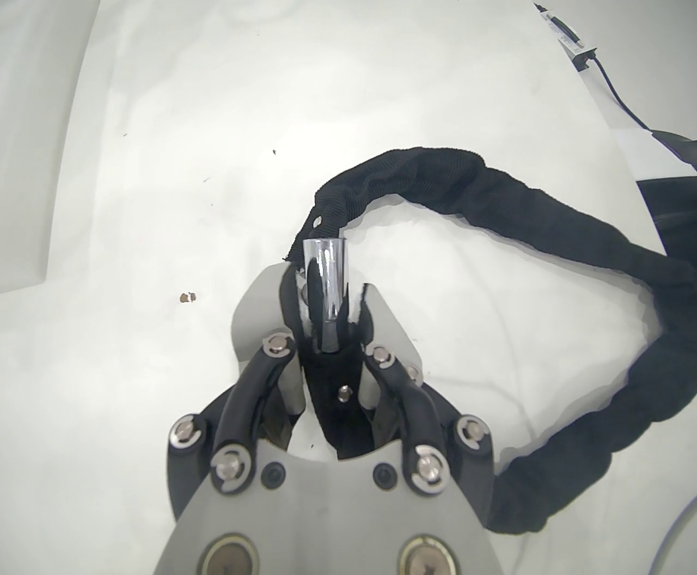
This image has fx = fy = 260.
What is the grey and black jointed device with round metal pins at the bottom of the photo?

A robot gripper

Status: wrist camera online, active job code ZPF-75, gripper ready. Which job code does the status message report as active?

ZPF-75

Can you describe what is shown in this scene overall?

A two-fingered gripper reaches in from the bottom over a white surface, around a shiny metal cylinder. A thick, black fabric-covered loop, which looks like a sleeved chain lock, curves out to the right. A thin dark cable is visible in the upper right corner.

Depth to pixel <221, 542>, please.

4.8cm

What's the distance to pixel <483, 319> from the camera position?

13.8cm

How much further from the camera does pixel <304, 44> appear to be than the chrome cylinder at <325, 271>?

7.3cm

